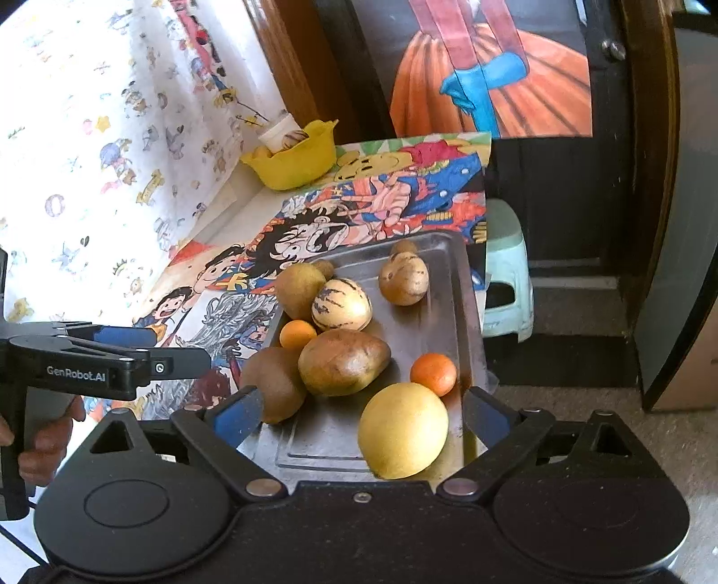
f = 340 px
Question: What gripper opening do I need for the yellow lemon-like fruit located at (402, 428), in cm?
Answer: approximately 5.8 cm

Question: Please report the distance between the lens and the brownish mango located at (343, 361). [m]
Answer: approximately 0.239 m

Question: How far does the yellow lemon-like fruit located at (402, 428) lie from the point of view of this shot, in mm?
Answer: approximately 182 mm

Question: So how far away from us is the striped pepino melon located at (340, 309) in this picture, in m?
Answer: approximately 0.288 m

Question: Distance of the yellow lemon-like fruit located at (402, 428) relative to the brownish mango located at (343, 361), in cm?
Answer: approximately 7.4 cm

